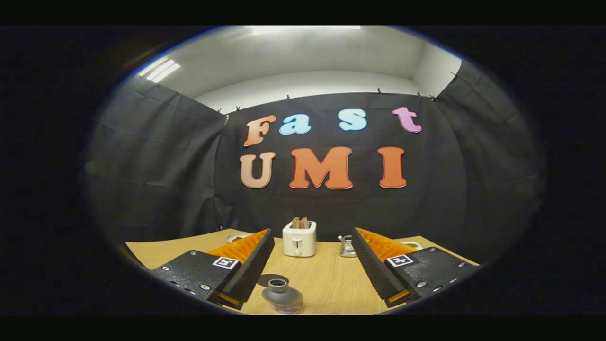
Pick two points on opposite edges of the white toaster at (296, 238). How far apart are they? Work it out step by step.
Real size ≈ 13.8 cm
Edge pixels: (282, 238), (316, 238)
Size in the image = 316 − 282 = 34 px
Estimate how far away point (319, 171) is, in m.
0.948
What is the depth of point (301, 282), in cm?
38.0
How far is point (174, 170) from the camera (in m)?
0.763
